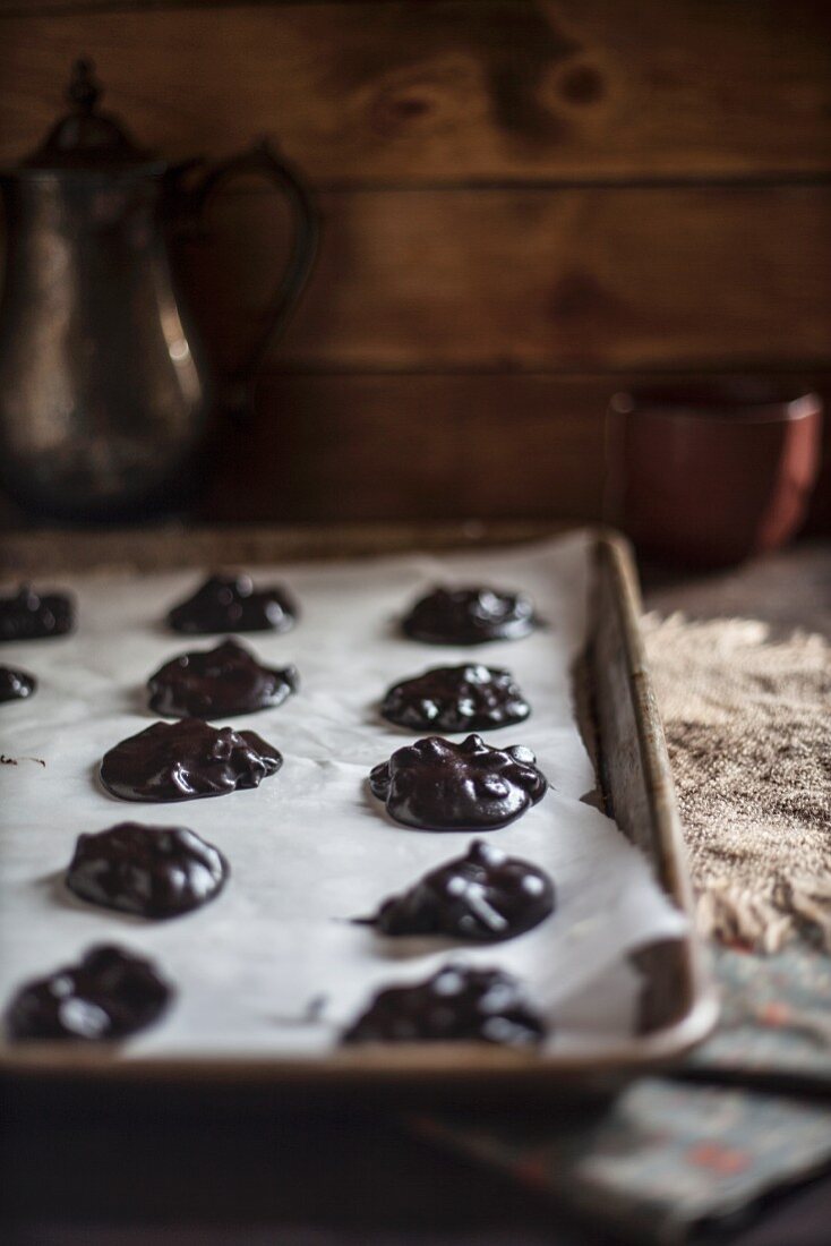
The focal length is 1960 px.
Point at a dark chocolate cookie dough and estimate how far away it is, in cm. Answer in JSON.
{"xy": [453, 1010], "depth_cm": 60.9}
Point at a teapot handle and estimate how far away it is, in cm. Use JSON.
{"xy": [294, 263], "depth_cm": 97.4}
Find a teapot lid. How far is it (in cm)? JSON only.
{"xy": [86, 133], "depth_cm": 92.6}
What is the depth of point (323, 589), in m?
0.947
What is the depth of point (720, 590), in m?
0.976
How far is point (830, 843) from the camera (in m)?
0.721
